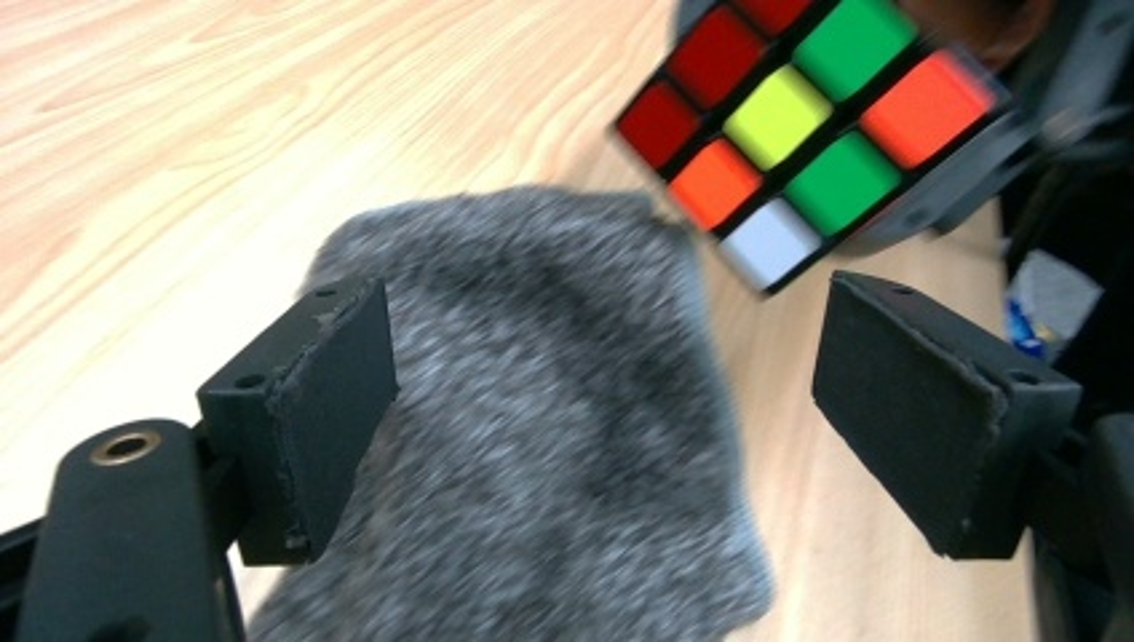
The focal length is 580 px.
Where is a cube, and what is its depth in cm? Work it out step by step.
Location: (814, 121)
Opposite edges: (752, 92), (801, 142)
Span in pixels = √((801 − 752)² + (142 − 92)²) = 70 px
Physical span ≈ 1.5 cm
Distance = focal length × physical span ÷ span in pixels = 580 × 1.5 ÷ 70 = 12.4 cm
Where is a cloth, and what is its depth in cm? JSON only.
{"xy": [536, 442], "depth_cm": 18.4}
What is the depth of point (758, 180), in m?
0.125
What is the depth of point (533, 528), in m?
0.170
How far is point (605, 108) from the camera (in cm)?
31.9
